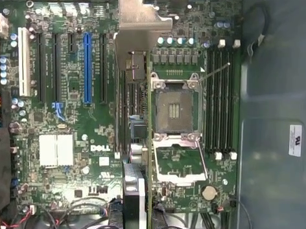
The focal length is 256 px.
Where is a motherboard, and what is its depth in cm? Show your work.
Location: (65, 150)
Endpoints: (6, 102), (238, 98)
Span in pixels = √((238 - 6)² + (102 - 98)²) = 232 px
Real span ≈ 31.0 cm
Depth = focal length × real span / span in pixels = 256 × 31.0 / 232 = 34.2 cm
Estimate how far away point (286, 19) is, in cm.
25.0
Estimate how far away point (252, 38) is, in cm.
32.0
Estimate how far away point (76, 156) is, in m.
0.346
